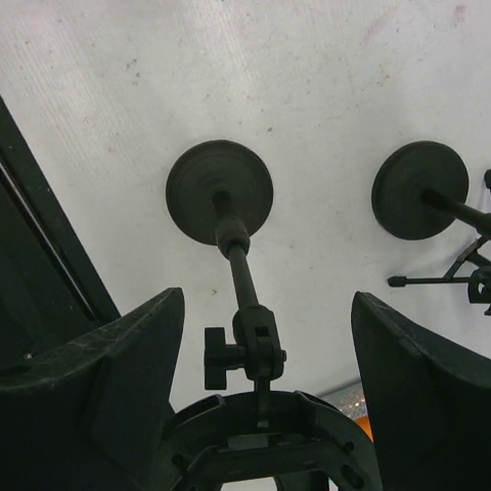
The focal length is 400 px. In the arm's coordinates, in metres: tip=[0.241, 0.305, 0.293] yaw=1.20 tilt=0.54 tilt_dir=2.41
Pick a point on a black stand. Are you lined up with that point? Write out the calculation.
Black stand: at (421, 183)
Where the gripper would land: (214, 165)
Gap right in the picture ≈ 0.226 m
Gap up in the picture ≈ -0.026 m
Picture right, in the arm's axes = (cos(yaw), sin(yaw)) = (cos(1.20), sin(1.20)) = (0.362, 0.932)
Picture up, in the arm's axes = (-sin(yaw), cos(yaw)) = (-0.932, 0.362)
Move = gap right · picture right + gap up · picture up = 0.226 · (0.362, 0.932) + (-0.026) · (-0.932, 0.362) = (0.106, 0.201) m
New position = tip + move = (0.241, 0.305) + (0.106, 0.201) = (0.347, 0.506) m
Length of the move = √(0.106² + 0.201²) = 0.227 m
Lined up (within 0.02 m)? 0.227 ≥ 0.02, so no
